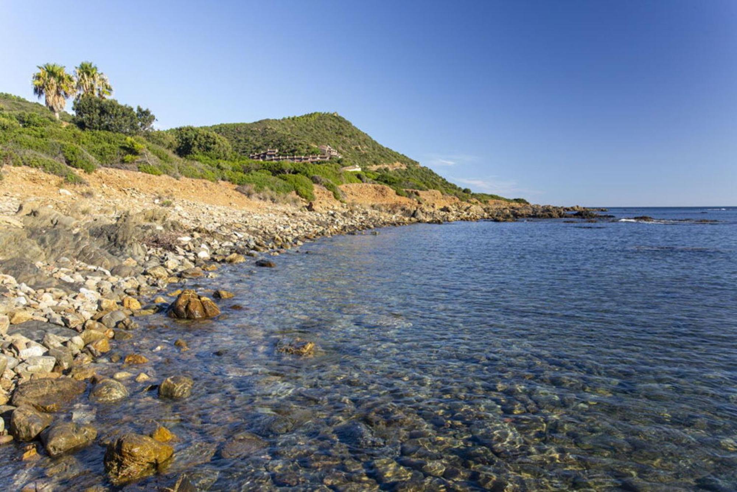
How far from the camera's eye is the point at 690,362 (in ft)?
28.8

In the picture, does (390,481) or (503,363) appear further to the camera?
(503,363)

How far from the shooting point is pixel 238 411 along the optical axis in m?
6.89

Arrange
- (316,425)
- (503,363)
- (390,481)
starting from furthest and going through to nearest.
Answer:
(503,363) > (316,425) > (390,481)

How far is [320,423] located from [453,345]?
4.40 metres

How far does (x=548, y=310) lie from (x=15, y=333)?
13719 millimetres

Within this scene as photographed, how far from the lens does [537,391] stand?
299 inches

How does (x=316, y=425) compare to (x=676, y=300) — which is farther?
(x=676, y=300)

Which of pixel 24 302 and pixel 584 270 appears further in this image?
pixel 584 270

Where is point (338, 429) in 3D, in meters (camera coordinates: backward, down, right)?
(-6.41, 2.85, -0.47)

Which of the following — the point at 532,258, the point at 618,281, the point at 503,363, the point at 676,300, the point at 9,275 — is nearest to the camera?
the point at 503,363

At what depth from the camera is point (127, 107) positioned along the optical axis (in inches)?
1834

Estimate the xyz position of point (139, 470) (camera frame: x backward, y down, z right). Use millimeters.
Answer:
(-5270, 2863, -2927)

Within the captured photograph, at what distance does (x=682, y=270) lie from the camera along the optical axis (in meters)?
20.4

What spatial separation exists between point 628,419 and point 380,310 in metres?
7.45

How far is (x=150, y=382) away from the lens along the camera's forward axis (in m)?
7.77

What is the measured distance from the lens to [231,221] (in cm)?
2964

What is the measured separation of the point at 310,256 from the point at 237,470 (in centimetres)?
1794

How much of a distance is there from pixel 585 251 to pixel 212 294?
996 inches

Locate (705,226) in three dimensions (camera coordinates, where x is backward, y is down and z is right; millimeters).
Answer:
(-57250, -2660, 46737)

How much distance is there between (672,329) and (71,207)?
24.4 metres

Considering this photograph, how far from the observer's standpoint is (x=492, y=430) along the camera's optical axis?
21.0 ft

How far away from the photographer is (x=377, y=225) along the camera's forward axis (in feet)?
152
